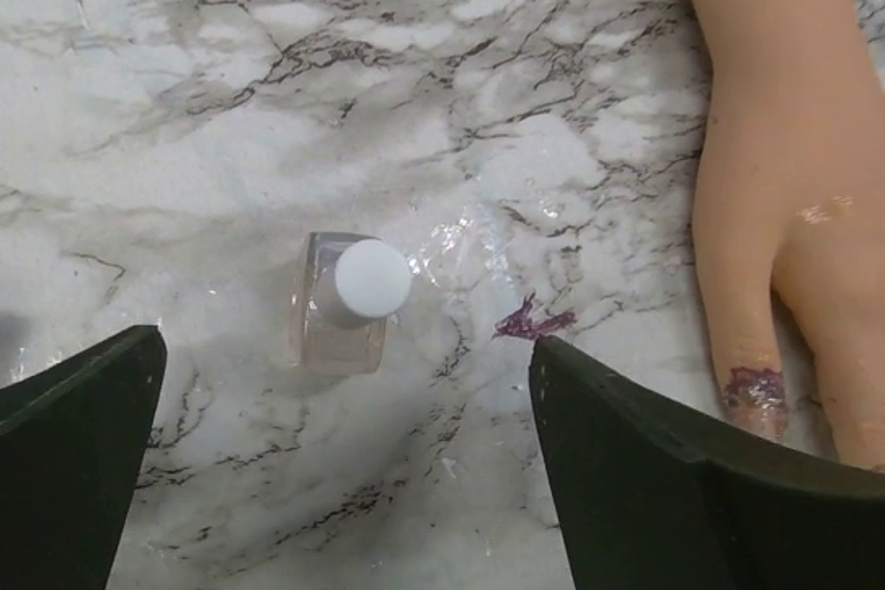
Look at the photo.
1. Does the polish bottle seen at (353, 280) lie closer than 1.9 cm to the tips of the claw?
no
